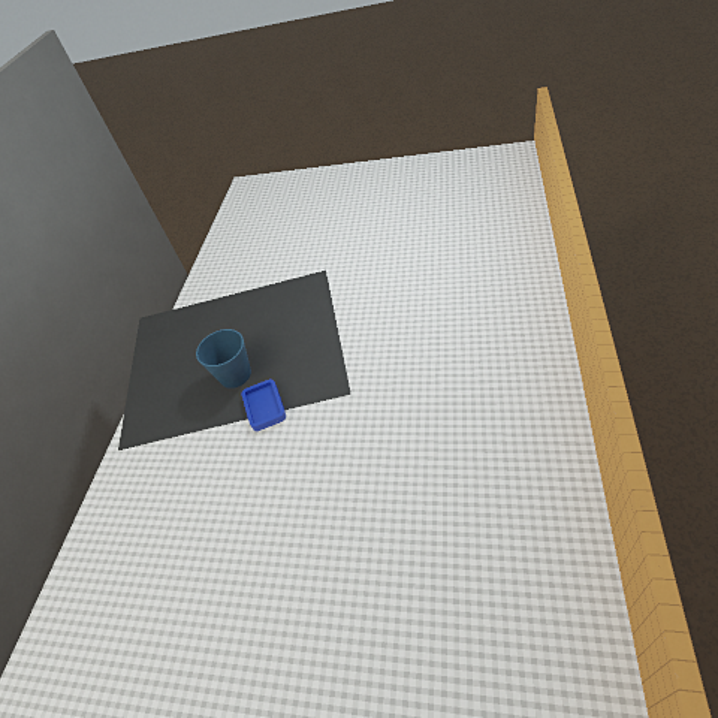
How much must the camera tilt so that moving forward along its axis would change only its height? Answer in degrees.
around 41 deg
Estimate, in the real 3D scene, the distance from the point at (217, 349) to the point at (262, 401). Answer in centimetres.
around 14 cm
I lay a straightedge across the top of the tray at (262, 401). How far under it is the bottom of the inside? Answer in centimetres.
around 1 cm
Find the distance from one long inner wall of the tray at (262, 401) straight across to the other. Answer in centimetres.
around 5 cm
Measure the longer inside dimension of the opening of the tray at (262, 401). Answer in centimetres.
around 8 cm
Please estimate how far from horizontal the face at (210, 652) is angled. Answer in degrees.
around 0 deg
